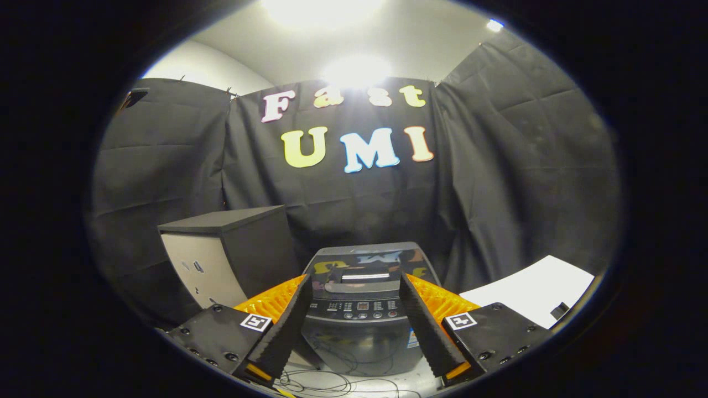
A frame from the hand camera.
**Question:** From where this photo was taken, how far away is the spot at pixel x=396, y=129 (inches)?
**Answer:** Roughly 43.7 inches.

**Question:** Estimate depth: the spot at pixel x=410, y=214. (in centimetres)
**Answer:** Somewhere near 112.3 centimetres.

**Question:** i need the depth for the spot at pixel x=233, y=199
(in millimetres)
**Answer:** Somewhere near 1017 millimetres.

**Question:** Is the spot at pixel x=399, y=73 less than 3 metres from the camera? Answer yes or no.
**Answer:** yes

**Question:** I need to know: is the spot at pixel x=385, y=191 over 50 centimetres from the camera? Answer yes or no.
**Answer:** yes

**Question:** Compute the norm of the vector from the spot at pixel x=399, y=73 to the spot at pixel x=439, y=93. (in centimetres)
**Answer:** Close to 49.1 centimetres.

